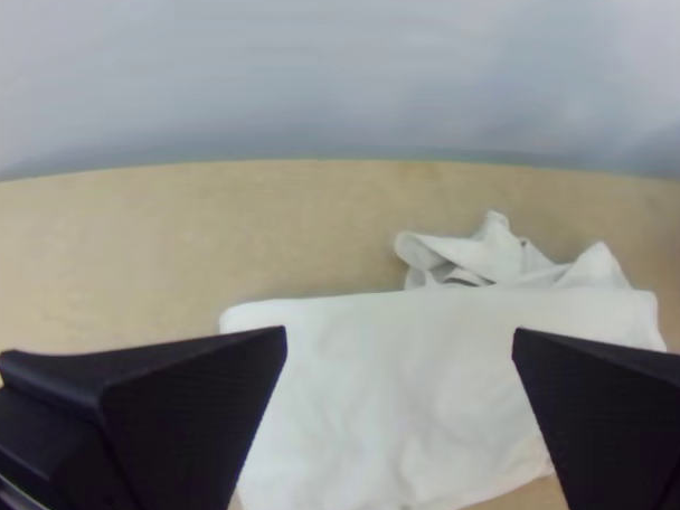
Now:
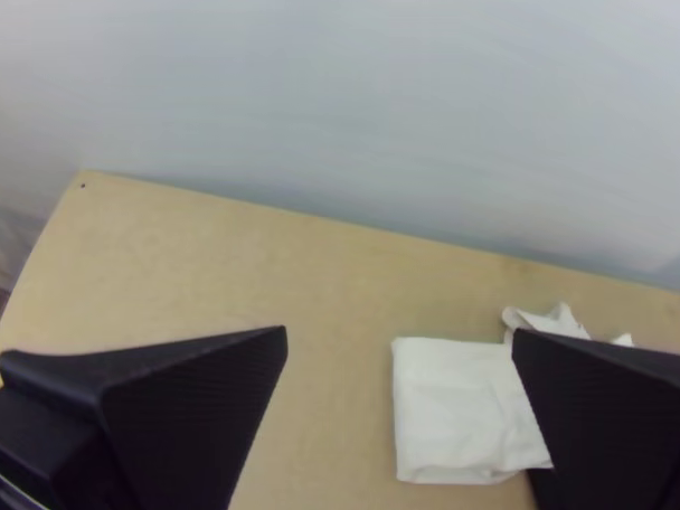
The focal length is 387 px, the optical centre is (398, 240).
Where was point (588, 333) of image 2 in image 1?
[542, 251]
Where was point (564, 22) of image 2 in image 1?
out of view
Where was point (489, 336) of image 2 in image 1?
[377, 280]
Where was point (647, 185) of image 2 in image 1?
[585, 32]
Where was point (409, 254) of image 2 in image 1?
[255, 186]
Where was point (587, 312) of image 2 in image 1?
[534, 221]
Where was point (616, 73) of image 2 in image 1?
out of view
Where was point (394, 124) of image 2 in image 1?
[181, 16]
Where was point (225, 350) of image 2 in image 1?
on the gripper
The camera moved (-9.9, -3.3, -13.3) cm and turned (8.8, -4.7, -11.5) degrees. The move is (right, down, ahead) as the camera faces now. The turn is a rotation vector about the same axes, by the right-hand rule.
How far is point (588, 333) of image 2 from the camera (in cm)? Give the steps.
Match in image 1: (542, 251)
Lens distortion: too large to triangulate
Depth ≈ 44.1 cm
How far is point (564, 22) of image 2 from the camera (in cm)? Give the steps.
Match in image 1: out of view, so can't triangulate
Depth ≈ 27.8 cm
